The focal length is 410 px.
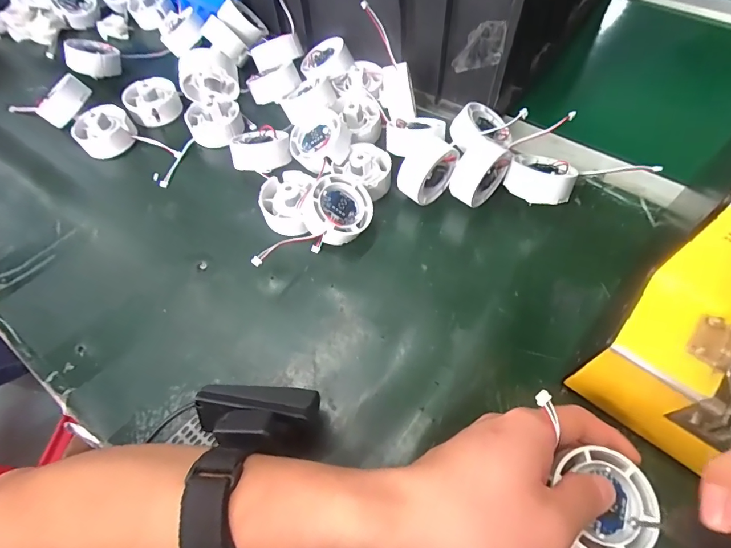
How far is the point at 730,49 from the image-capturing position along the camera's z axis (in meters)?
0.496

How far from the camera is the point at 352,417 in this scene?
27.9 cm

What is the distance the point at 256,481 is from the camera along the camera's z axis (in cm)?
19.7

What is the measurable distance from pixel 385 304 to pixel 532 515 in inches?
7.04

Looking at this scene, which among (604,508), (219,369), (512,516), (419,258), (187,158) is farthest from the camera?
(187,158)

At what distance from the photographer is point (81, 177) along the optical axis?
42.3cm

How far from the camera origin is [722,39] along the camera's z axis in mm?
495

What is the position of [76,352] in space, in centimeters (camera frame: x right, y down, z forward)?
(-22.3, 6.1, 31.7)

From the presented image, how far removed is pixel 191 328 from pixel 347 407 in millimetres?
143

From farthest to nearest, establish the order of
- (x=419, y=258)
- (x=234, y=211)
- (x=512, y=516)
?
1. (x=234, y=211)
2. (x=419, y=258)
3. (x=512, y=516)

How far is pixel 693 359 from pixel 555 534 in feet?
0.371

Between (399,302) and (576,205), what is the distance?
0.588ft

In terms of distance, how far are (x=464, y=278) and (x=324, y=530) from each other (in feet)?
0.686

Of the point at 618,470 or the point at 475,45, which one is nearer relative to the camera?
the point at 618,470

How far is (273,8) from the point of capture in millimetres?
461

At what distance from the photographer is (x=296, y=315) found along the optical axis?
0.326 m

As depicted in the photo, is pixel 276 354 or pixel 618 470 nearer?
pixel 618 470

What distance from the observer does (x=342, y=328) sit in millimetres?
315

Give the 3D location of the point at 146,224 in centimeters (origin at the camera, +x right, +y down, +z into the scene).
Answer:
(-20.9, -4.8, 39.3)

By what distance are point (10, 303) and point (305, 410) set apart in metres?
0.290

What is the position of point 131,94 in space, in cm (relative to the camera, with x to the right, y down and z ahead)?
(-25.2, -19.4, 44.4)

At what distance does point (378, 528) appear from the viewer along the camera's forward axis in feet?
0.580

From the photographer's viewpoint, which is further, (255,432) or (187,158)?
(187,158)
